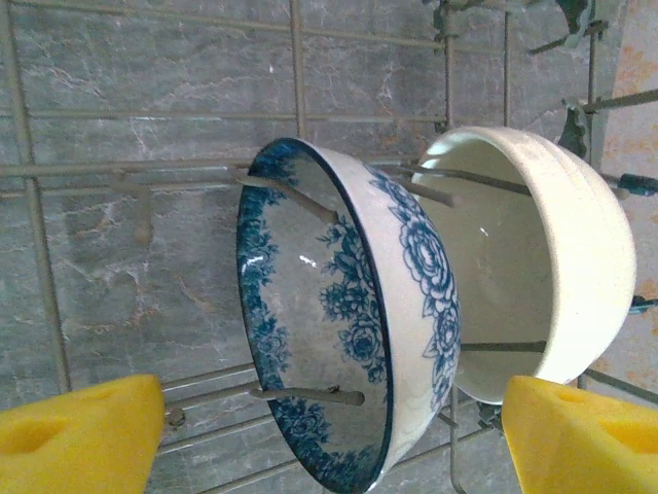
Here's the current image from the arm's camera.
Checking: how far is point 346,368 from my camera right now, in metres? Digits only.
0.173
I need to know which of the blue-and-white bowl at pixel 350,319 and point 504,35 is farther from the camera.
point 504,35
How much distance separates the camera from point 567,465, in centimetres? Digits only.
7.0
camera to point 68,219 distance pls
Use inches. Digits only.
7.2
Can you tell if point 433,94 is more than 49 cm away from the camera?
no
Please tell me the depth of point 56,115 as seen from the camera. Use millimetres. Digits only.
177
